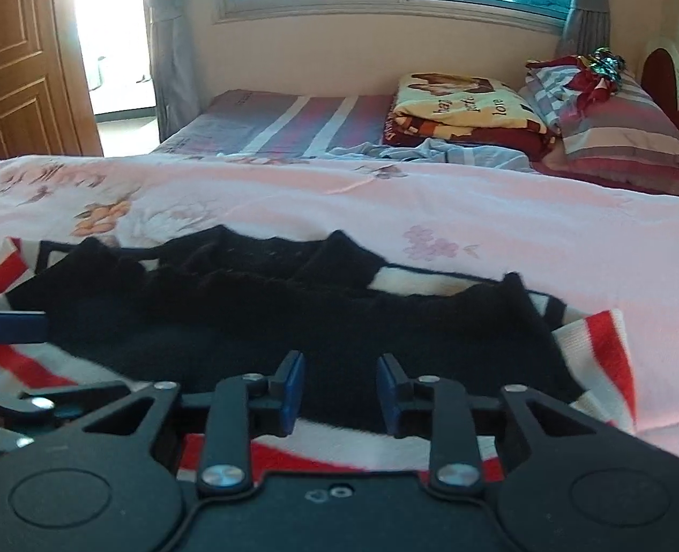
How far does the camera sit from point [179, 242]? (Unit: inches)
12 inches.
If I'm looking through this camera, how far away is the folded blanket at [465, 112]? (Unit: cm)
108 centimetres.
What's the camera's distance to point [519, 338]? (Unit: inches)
8 inches.
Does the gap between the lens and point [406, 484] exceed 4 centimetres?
Yes.
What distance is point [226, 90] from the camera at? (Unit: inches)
69 inches.
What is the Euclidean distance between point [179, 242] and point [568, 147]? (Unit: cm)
112 centimetres.
